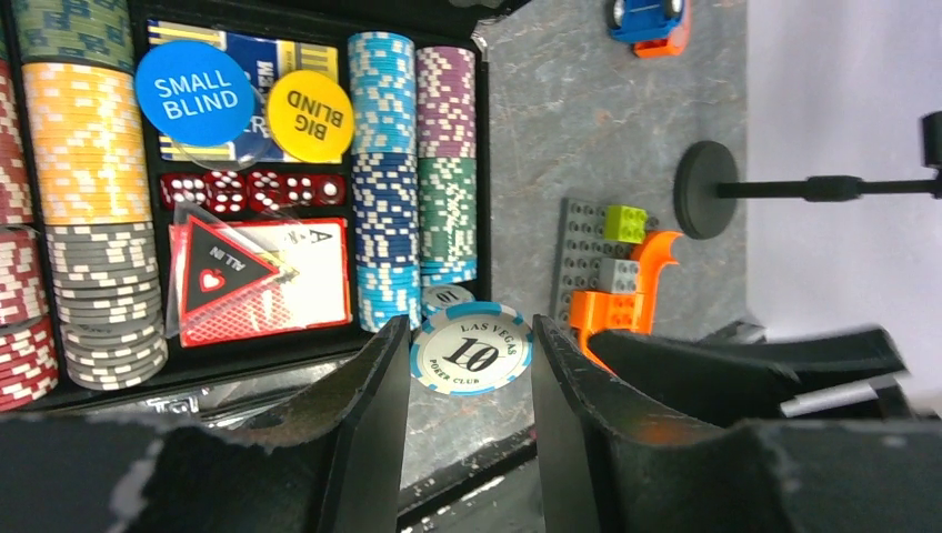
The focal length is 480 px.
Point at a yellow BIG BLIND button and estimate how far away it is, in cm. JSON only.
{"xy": [310, 117], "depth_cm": 26.4}
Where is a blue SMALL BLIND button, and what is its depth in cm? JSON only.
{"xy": [194, 93], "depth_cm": 23.0}
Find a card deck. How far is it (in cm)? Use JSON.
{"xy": [300, 283], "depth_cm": 28.0}
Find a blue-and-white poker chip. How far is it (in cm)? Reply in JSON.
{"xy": [469, 351], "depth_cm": 14.7}
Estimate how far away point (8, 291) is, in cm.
19.8
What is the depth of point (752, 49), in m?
0.570
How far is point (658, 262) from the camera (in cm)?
47.2
